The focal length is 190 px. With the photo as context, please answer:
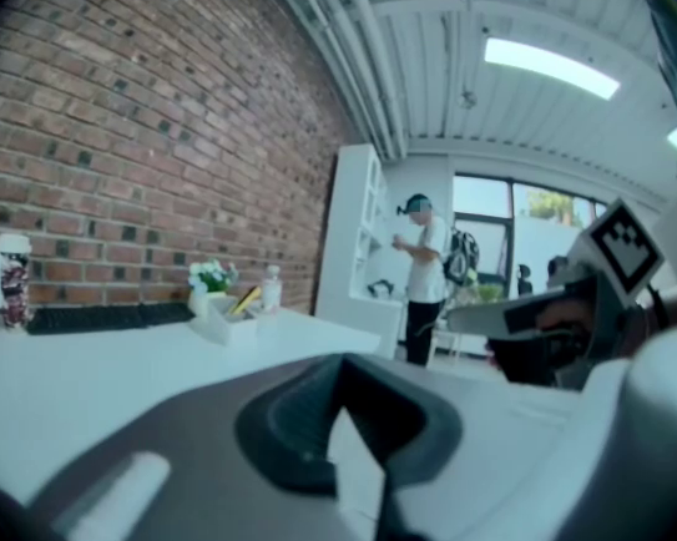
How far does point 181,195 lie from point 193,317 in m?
0.401

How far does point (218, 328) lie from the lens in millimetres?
398

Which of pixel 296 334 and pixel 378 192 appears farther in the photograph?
pixel 378 192

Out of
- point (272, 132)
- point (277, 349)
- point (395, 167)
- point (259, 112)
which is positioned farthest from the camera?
point (395, 167)

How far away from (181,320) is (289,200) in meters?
0.812

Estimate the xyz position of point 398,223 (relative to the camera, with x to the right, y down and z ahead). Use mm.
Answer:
(766, -596, 2296)

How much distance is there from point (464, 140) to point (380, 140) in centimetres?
119.1

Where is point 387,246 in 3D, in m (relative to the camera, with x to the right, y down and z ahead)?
(0.586, -0.292, 2.211)

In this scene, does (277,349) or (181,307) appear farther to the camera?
(181,307)

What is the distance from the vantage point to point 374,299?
4.148ft

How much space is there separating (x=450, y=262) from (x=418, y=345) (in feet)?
2.054

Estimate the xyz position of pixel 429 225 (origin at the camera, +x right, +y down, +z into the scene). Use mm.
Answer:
(615, -305, 1175)

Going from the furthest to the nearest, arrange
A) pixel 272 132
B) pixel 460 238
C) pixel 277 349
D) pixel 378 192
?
1. pixel 378 192
2. pixel 460 238
3. pixel 272 132
4. pixel 277 349

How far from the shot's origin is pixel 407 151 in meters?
2.239

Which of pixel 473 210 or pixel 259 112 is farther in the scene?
pixel 473 210

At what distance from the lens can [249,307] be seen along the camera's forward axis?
0.716 meters

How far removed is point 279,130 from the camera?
2.666 ft

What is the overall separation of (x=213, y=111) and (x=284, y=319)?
0.830m

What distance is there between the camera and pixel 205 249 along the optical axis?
0.615m

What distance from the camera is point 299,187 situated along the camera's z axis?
3.510 ft

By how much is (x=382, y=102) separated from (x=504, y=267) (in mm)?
2533

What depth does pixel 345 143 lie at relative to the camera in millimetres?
1535

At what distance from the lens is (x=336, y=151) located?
1399mm
